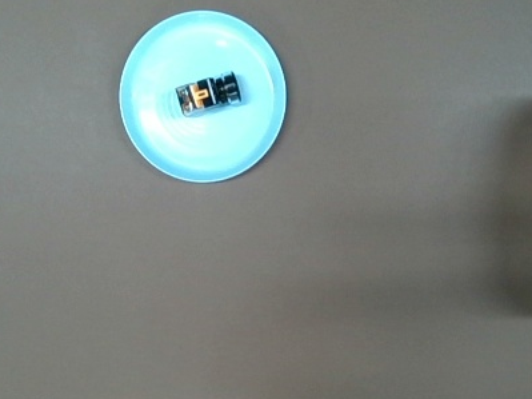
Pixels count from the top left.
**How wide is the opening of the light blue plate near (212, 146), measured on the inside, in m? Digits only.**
0.170

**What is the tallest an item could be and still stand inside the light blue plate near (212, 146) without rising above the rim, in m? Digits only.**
0.010

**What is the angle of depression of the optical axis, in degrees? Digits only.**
86

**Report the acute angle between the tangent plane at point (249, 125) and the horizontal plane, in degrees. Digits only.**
5

